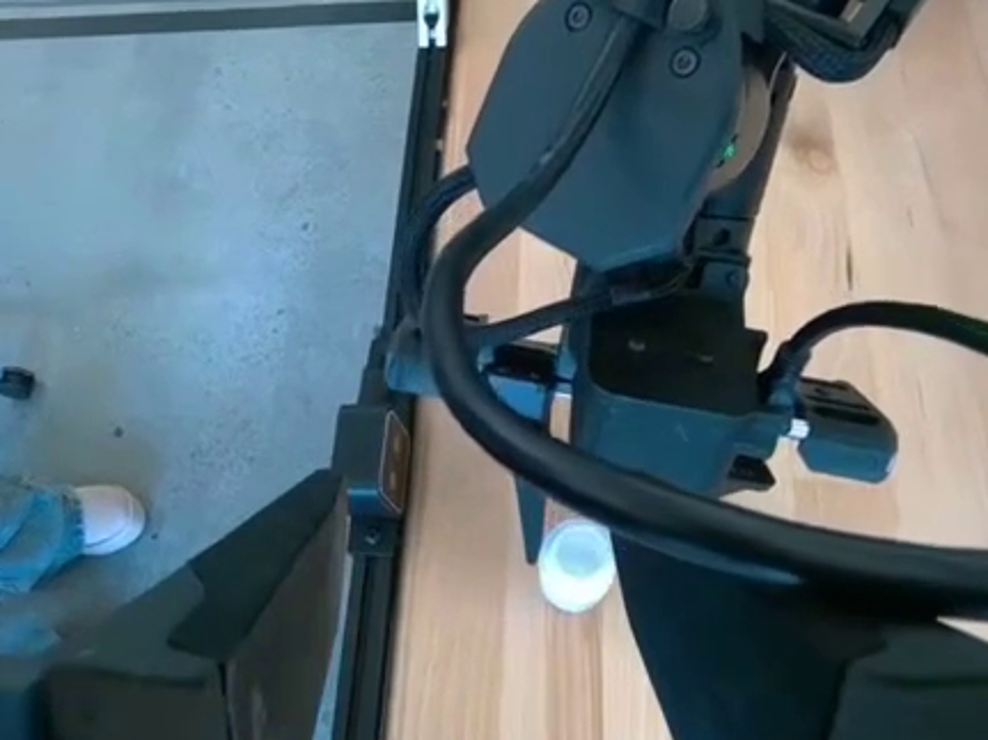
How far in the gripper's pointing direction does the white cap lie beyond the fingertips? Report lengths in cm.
~16 cm

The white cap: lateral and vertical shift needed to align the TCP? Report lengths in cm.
Right 5 cm and down 13 cm

